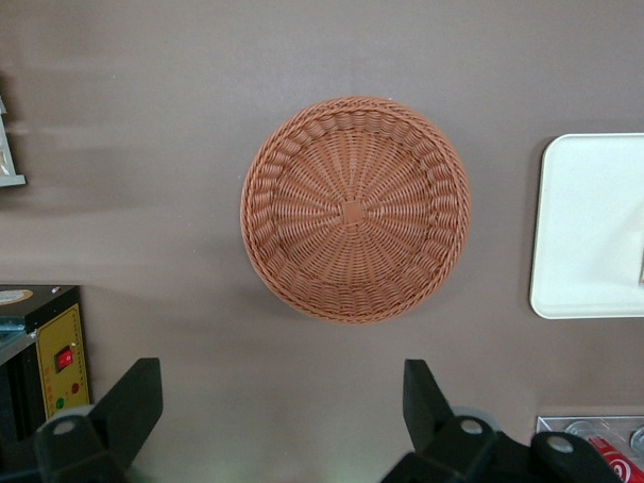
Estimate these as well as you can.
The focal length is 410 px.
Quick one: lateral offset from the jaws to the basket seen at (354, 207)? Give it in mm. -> right by 66 mm
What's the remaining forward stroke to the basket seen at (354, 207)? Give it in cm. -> approx. 40.9 cm
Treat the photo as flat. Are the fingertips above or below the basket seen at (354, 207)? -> below
